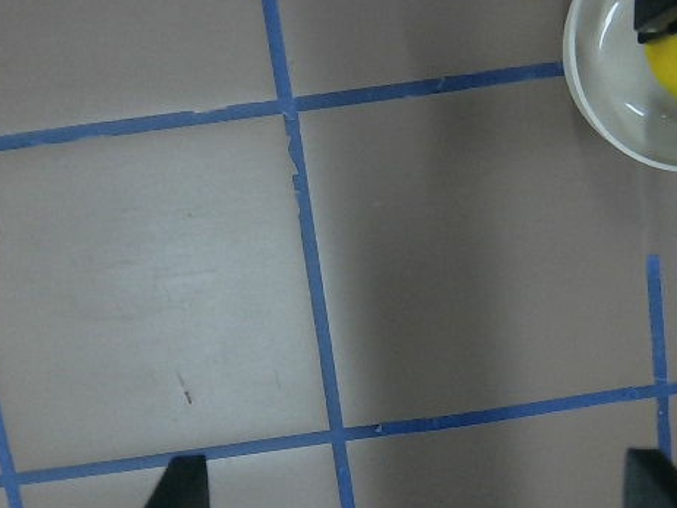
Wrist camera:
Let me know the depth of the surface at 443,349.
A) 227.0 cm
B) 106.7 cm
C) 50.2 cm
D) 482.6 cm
C
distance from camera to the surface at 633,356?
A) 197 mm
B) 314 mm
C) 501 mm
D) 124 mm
C
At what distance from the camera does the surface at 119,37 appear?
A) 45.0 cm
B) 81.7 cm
A
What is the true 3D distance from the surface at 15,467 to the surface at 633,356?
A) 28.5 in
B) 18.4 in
B
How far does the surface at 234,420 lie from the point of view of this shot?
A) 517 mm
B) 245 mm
A
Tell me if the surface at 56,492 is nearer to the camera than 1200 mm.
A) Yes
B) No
A
